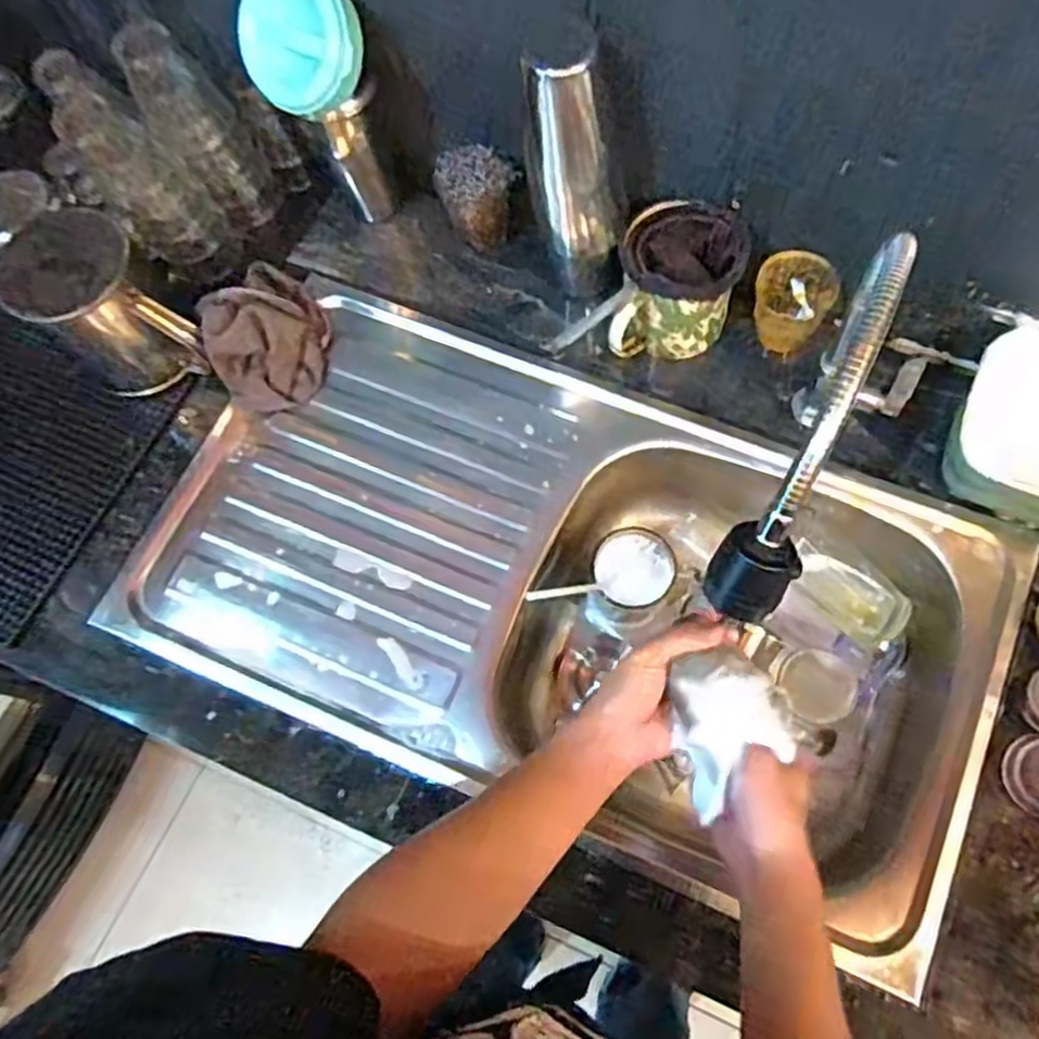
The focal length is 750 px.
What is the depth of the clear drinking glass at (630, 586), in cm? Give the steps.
Edge pixels: (647, 529), (614, 638)
True size ~ 11.0 cm
Size in pixels = sqrt((647 - 614)**2 + (638 - 529)**2) = 114 px
Depth = focal length * true size / size in pixels = 750 * 11.0 / 114 = 72.4 cm
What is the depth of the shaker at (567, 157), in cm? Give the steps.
Edge pixels: (547, 21), (590, 298)
True size ~ 24.2 cm
Size in pixels = sqrt((590 - 547)**2 + (298 - 21)**2) = 280 px
Depth = focal length * true size / size in pixels = 750 * 24.2 / 280 = 64.8 cm
